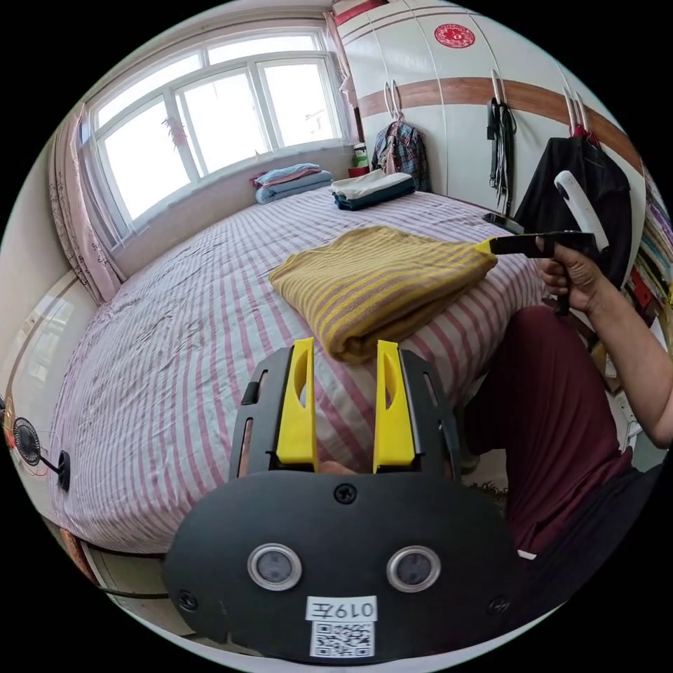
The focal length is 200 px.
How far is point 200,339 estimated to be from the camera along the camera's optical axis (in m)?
0.405

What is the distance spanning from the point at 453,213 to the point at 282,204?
3.734ft

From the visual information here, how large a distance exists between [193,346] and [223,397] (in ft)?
0.685

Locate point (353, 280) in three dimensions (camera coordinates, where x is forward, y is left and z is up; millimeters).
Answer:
(271, -20, 83)

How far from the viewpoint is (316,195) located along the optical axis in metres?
1.127

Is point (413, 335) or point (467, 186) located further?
point (467, 186)

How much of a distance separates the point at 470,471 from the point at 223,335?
935 millimetres

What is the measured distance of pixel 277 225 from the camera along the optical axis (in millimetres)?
864

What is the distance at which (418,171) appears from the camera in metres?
1.206

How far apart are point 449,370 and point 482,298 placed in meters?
0.161

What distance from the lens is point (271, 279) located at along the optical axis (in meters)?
0.437

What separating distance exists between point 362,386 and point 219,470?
0.240m

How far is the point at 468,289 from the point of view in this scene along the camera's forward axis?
1.035ft

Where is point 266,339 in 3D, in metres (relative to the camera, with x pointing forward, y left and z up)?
(0.347, 0.133, 0.000)

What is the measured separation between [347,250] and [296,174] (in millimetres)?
1568

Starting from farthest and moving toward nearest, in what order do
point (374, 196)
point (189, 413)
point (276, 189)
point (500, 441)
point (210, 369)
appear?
point (276, 189) > point (374, 196) > point (500, 441) > point (210, 369) > point (189, 413)

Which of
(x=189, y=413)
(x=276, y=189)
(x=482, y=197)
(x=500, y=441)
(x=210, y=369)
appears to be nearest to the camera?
(x=189, y=413)

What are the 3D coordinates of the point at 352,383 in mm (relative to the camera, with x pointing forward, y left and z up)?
(256, -17, -58)

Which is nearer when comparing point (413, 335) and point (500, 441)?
point (413, 335)

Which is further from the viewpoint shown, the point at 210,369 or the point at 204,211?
the point at 204,211

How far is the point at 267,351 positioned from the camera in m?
0.326

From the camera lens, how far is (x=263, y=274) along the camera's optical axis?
20.58 inches

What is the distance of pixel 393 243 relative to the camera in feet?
1.318
